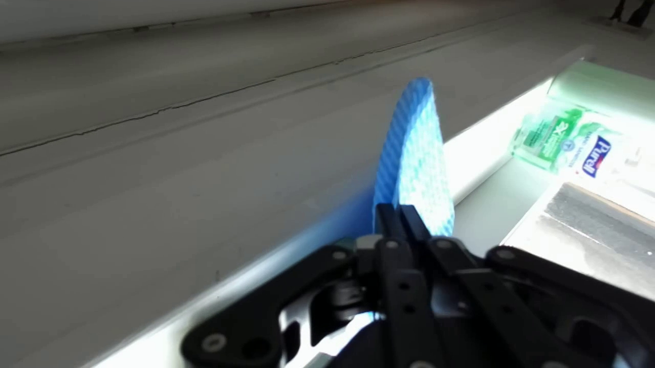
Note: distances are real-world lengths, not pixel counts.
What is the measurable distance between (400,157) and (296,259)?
75 millimetres

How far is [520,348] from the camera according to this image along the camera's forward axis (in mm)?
74

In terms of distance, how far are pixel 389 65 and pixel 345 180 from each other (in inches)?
10.35

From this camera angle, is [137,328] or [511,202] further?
[511,202]

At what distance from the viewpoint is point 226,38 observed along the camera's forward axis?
1.145 ft

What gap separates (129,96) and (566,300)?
0.29 meters

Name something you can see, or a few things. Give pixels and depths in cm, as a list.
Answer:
- Purell bottle (568,143): 37.9 cm

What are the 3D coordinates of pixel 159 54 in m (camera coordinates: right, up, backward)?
(-0.138, 0.107, -0.304)

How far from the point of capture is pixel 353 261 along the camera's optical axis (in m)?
0.12

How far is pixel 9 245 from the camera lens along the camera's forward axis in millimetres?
180

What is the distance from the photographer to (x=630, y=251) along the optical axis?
0.49 metres

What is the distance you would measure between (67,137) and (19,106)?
0.03 metres

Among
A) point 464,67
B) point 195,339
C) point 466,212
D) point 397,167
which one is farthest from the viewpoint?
point 464,67

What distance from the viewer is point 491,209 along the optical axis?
15.39 inches

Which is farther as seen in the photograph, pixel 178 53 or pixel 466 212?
pixel 466 212

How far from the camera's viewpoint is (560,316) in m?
0.10

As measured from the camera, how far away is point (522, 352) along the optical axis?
0.07 m

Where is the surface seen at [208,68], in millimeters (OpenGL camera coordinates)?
(-101, 98, -312)
